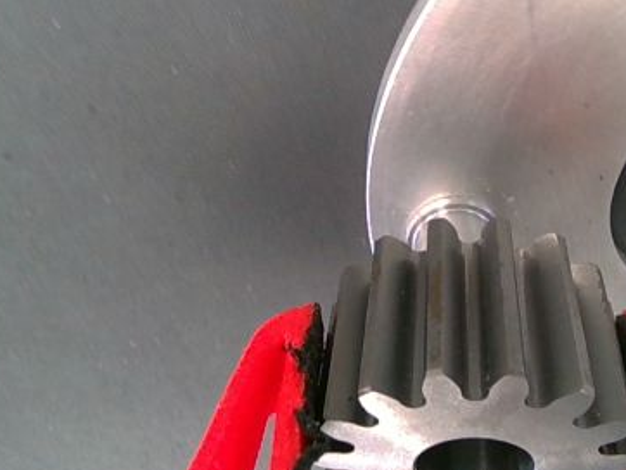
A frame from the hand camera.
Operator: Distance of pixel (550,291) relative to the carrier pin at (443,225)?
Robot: 0.7 in.
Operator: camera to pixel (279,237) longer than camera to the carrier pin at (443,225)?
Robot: Yes.
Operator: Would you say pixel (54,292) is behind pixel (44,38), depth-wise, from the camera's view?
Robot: Yes.
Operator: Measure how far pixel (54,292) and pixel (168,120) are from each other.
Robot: 1.8 in.
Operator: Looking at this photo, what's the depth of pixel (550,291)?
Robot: 3.4 in.
